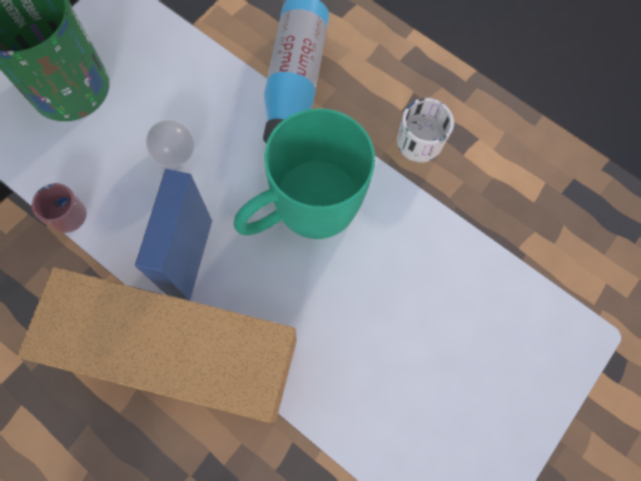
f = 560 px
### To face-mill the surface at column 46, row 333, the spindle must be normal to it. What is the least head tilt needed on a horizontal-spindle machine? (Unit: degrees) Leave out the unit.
90

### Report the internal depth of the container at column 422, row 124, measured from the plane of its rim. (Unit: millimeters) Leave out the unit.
33

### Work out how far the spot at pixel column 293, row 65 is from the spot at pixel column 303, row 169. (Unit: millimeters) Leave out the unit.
87

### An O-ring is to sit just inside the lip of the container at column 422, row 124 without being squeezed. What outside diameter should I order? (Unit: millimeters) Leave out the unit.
38

